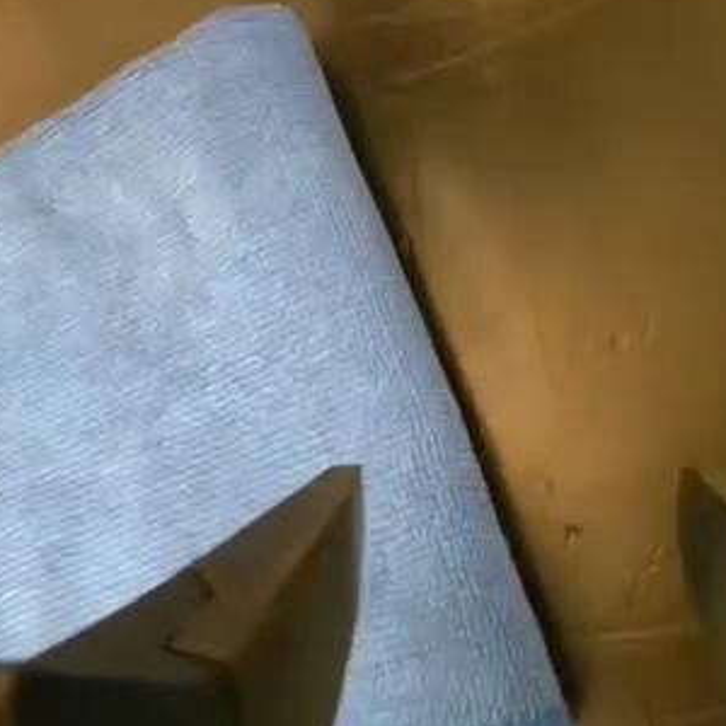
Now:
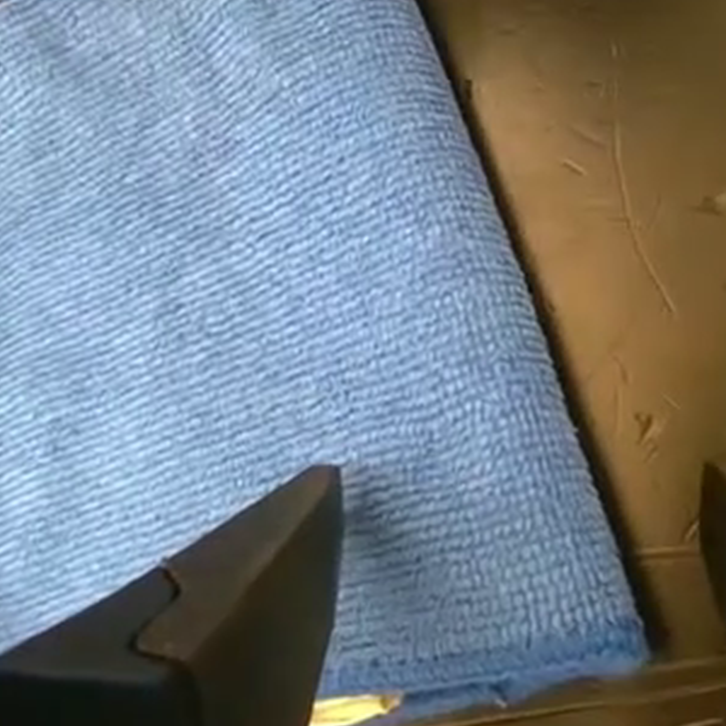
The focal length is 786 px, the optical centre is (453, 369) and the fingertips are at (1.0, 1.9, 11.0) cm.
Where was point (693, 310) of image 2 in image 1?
[608, 439]
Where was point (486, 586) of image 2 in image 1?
[434, 686]
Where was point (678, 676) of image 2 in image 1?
out of view
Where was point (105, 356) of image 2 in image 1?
[95, 485]
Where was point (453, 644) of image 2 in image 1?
out of view
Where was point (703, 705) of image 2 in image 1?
out of view
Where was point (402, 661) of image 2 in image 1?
out of view
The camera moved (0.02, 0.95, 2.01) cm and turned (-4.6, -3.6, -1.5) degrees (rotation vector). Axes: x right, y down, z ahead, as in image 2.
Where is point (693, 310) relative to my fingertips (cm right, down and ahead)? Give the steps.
Match in image 1: (608, 439)
Lens distortion: small
Corrected for the turn = (608, 439) rotated by (4.6, 3.6, 1.5) degrees = (658, 381)
Disparity in y = 381 - 310 = 71 px
Pixels from centre = 381 - 369 = 12 px
Depth = (focal length × move down - pixels from centre × move ahead) / disparity = (786 × 0.95 - 12 × 2.01) / 71 = (746.7 - 24.12) / 71 = 722.58 / 71 = 10.2 cm
Right of the camera = (x - centre x) × depth / focal length = (693 - 453) × 10.2 / 786 = 3.1 cm
Down from the camera = (y - centre y) × depth / focal length = (310 - 369) × 10.2 / 786 = -0.8 cm
Offset = (right, down, depth) - fingertips = (3.1, -0.8, 10.2) - (1.0, 1.9, 11.0) = (2.1, -2.7, -0.8) cm
Between the fingers? no
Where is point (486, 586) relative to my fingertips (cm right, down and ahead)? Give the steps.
Match in image 1: (434, 686)
Lens distortion: small, but the point shifts too little to triangulate reliably
Depth by eye ≈ 10.4 cm
Right of the camera = (x - centre x) × depth / focal length = (486 - 453) × 10.4 / 786 = 0.4 cm
Down from the camera = (y - centre y) × depth / focal length = (586 - 369) × 10.4 / 786 = 2.9 cm
Offset = (right, down, depth) - fingertips = (0.4, 2.9, 10.4) - (1.0, 1.9, 11.0) = (-0.6, 1.0, -0.6) cm
Between the fingers? yes
